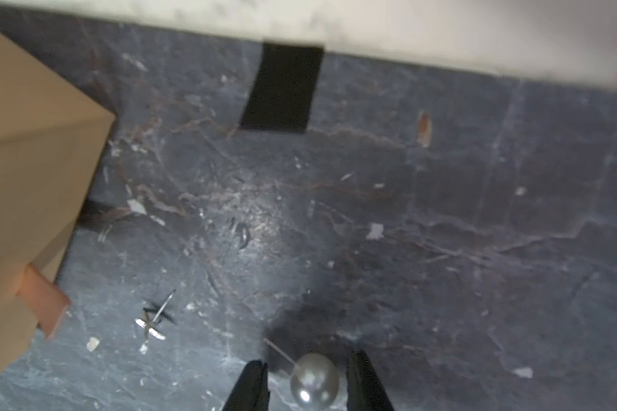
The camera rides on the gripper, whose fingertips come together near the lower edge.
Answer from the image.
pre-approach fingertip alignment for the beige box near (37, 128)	Left 5 cm / up 7 cm
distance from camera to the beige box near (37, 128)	6 cm
